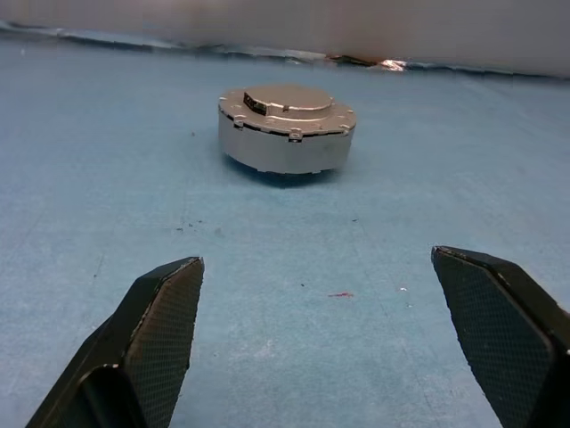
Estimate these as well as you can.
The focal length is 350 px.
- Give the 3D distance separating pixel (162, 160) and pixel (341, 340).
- Somewhere around 16.9 centimetres.
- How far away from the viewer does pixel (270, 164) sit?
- The camera is 22.4 centimetres from pixel (270, 164).
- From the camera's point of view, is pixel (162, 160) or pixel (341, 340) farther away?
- That's pixel (162, 160).
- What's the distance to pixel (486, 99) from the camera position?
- That's 48.3 centimetres.
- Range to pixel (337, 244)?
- 19.2 centimetres from the camera.
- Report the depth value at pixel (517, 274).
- Maybe 7.6 centimetres.
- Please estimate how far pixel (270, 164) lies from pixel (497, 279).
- I'd say 16.6 centimetres.
